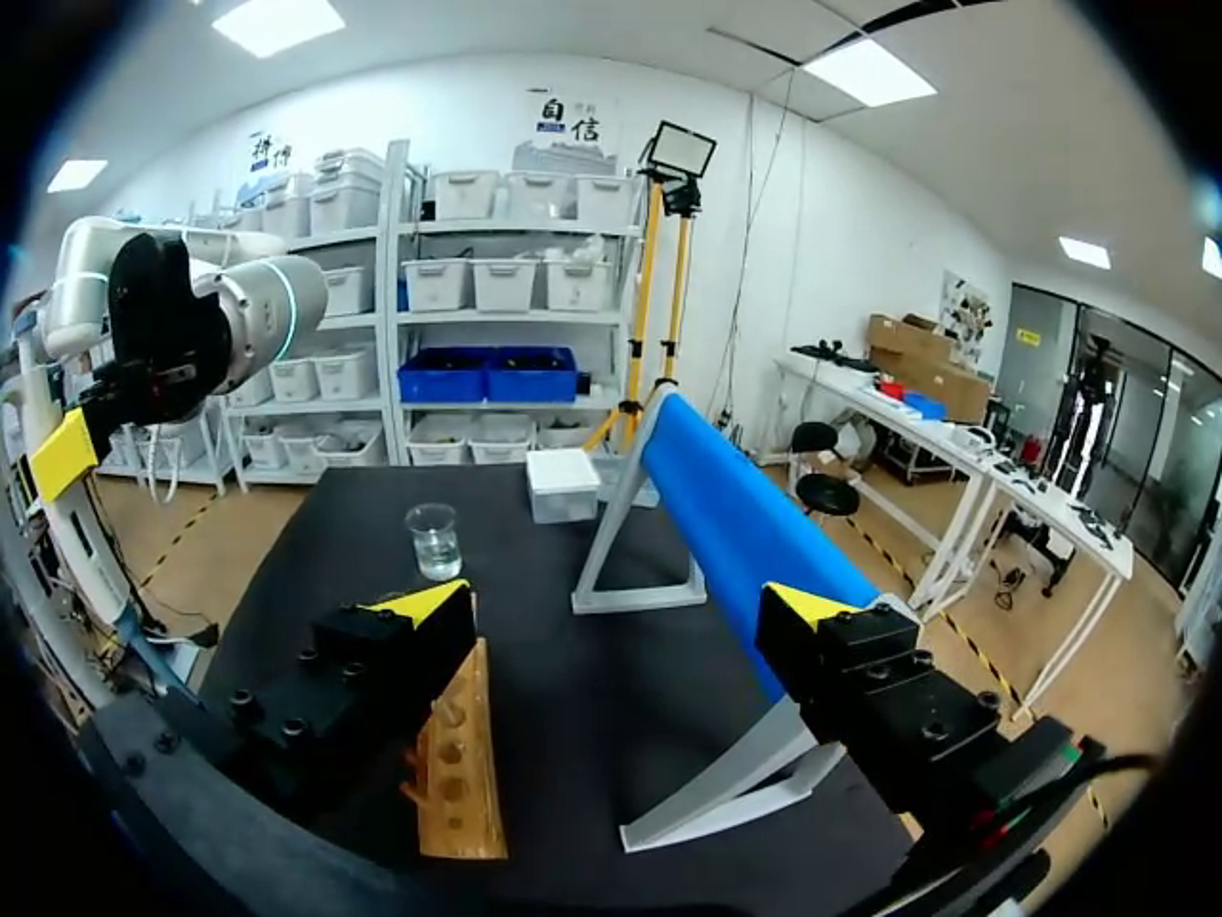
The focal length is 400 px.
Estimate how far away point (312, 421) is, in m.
1.881
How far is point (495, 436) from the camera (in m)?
2.078
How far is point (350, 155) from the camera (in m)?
1.171
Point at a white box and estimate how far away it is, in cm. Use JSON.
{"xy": [562, 476], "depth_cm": 61.4}
